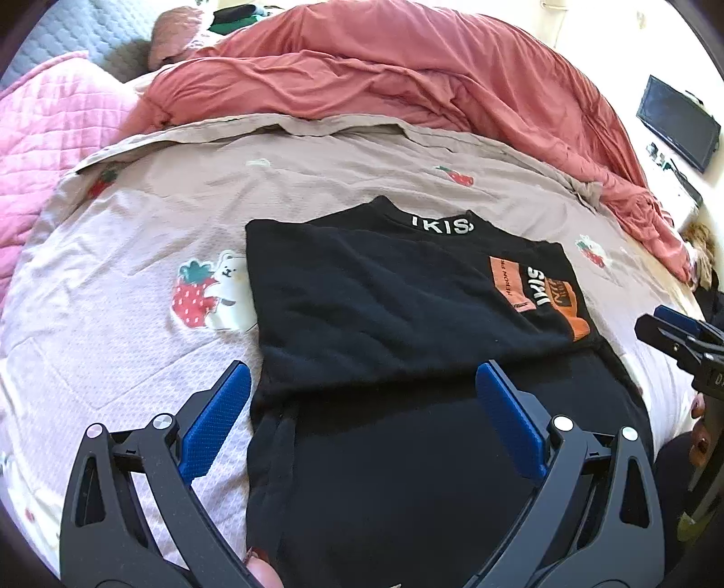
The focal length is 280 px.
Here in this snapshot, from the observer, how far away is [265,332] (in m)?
0.182

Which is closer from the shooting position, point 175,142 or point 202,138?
point 175,142

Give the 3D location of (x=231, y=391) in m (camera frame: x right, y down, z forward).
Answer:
(-0.049, 0.039, 0.093)

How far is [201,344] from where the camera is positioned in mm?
178

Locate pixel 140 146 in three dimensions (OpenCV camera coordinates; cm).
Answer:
(-32.2, -20.8, 27.1)

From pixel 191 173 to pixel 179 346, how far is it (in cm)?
26.1

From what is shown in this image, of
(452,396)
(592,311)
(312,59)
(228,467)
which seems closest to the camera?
(228,467)

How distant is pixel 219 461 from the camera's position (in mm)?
126

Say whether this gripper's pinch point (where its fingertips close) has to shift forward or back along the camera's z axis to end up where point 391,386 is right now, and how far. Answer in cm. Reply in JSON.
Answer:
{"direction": "forward", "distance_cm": 4.1}

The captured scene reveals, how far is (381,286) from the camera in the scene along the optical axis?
20.8 cm

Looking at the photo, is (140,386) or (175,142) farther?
(175,142)

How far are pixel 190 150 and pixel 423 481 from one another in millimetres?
475

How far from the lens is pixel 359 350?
17.3 centimetres

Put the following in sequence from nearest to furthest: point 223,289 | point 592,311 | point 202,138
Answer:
point 223,289
point 592,311
point 202,138

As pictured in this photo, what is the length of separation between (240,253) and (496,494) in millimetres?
281

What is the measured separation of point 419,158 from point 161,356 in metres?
0.464

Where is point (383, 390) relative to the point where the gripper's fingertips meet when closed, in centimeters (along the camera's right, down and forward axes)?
(1.4, 3.0, 4.0)

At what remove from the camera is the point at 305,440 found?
0.460ft

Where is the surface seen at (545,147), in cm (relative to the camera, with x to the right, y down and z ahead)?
(47.4, -36.5, 53.4)

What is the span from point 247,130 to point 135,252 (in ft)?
0.902

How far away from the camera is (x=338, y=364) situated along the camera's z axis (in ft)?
0.543

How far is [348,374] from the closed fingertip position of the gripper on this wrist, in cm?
3.6

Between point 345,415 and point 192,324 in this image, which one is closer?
point 345,415

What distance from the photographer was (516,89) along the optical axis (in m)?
0.519

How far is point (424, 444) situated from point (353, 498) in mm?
55

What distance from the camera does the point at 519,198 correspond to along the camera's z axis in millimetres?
432

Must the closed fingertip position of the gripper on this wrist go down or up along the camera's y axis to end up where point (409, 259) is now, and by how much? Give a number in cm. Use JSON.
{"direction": "up", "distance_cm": 6.1}
